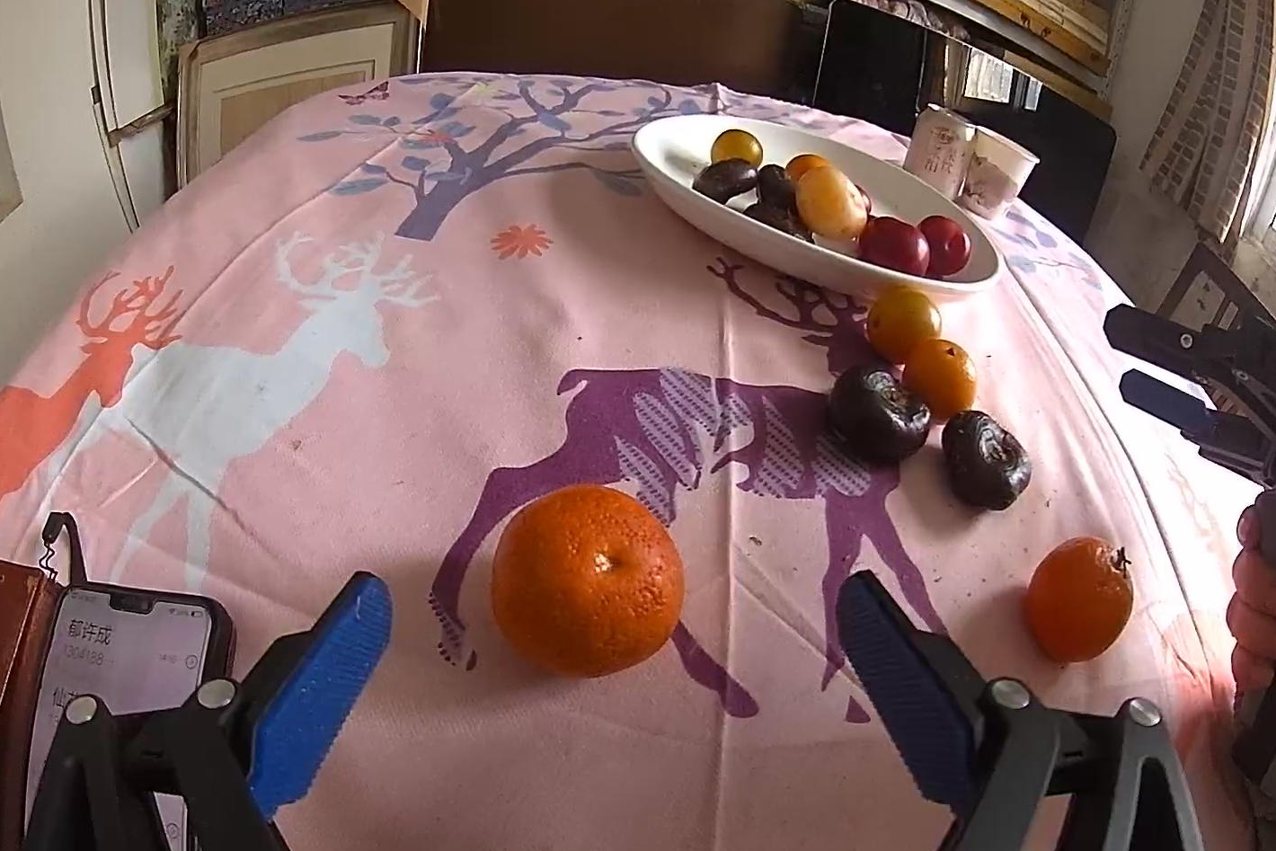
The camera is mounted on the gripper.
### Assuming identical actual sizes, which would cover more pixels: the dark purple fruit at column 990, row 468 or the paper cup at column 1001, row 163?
the dark purple fruit

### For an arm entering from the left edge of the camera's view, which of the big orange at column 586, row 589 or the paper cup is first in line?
the big orange

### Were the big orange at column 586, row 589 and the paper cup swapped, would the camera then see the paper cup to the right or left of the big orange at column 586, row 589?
left

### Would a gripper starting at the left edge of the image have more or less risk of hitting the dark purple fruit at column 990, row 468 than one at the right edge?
less

